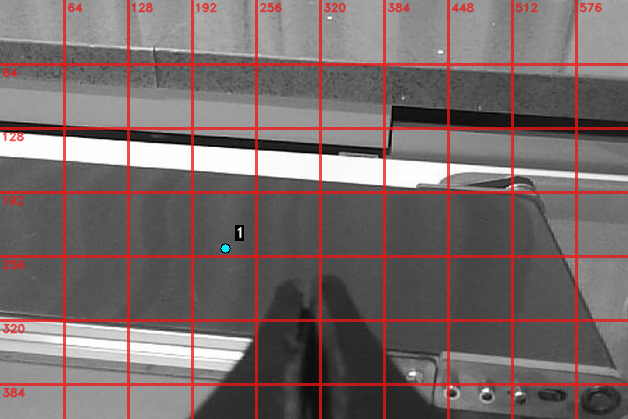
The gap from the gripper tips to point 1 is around 0.208 meters.
